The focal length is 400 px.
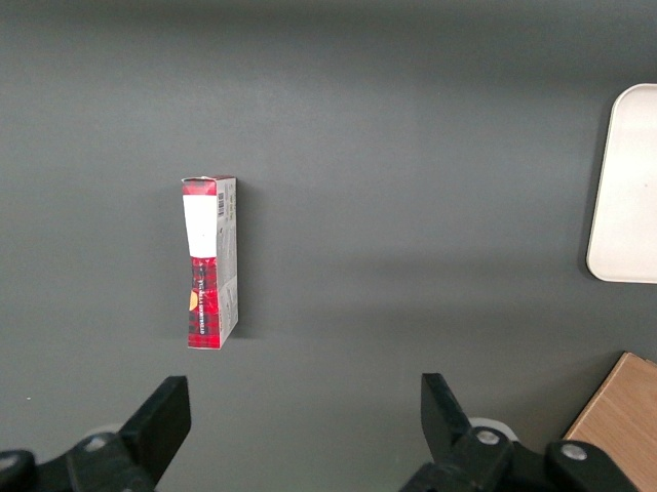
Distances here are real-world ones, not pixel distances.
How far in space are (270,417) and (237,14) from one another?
554mm

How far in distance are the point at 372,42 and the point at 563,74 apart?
0.811ft

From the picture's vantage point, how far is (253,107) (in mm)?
510

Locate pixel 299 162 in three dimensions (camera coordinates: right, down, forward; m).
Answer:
(-0.042, -0.117, 0.524)

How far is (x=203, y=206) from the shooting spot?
439mm

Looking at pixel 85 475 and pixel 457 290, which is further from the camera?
pixel 457 290

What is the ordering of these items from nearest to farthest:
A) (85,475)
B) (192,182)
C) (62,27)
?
1. (85,475)
2. (192,182)
3. (62,27)

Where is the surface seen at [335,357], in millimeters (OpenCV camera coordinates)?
(5, 154, 577)

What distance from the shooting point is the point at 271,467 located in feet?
2.008

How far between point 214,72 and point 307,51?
121 mm

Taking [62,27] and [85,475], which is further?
[62,27]

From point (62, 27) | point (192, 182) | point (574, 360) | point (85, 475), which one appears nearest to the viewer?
point (85, 475)

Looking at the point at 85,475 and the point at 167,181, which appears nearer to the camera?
the point at 85,475

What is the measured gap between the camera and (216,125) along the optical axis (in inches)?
20.18

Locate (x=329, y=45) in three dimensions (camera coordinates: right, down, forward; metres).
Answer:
(-0.003, -0.258, 0.495)

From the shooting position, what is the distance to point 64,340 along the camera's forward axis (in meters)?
0.568

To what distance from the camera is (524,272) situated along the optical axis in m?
0.556

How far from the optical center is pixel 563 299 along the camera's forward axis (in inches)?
22.24

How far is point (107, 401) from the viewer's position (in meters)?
0.590

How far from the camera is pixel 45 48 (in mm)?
492

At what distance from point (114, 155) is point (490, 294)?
1.783ft

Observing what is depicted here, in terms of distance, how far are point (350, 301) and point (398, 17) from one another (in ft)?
1.220

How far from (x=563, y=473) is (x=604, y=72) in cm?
58.2
